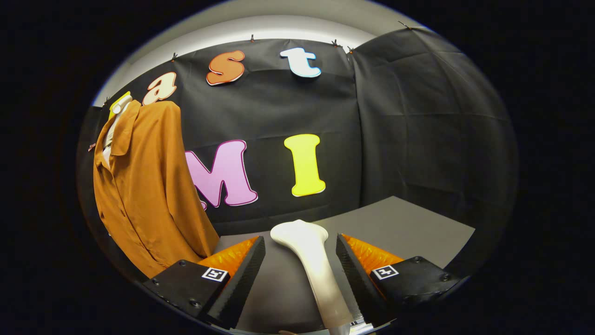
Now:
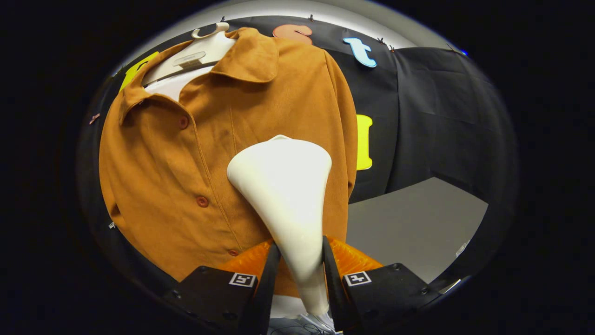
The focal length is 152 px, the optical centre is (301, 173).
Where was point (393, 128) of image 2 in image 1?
[353, 141]
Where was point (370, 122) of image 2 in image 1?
[317, 140]
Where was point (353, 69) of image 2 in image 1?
[292, 85]
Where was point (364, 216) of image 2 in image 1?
hidden
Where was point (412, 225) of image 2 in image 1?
[279, 270]
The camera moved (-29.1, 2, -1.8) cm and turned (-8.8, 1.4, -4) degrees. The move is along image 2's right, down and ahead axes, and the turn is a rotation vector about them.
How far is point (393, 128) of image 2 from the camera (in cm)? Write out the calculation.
Same point in image 1: (353, 141)
Lens distortion: too large to triangulate
Estimated depth ≈ 79.6 cm
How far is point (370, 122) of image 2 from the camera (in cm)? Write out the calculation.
Same point in image 1: (317, 140)
Lens distortion: too large to triangulate
Estimated depth ≈ 71.4 cm
